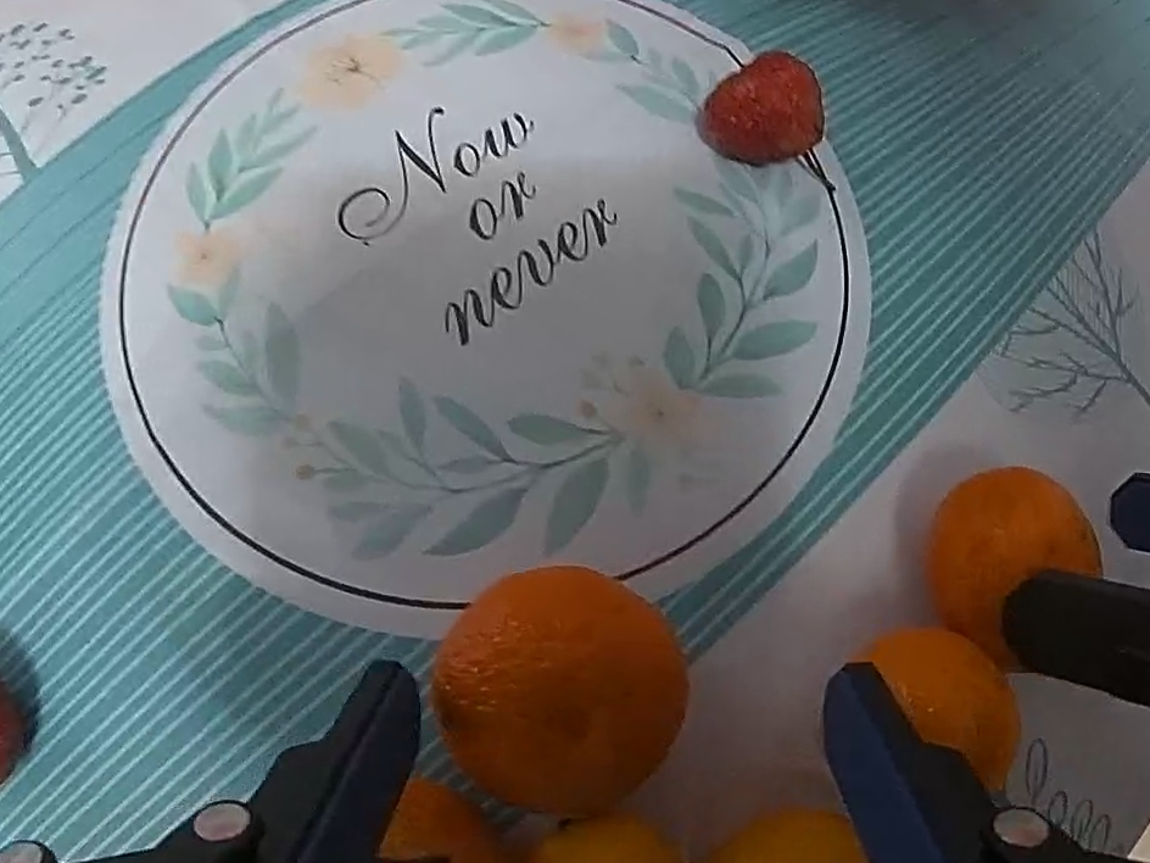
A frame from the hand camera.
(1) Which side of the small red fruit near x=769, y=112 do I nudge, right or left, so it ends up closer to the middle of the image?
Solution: right
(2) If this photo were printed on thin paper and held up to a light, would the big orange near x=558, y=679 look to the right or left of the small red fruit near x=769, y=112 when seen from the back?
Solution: right
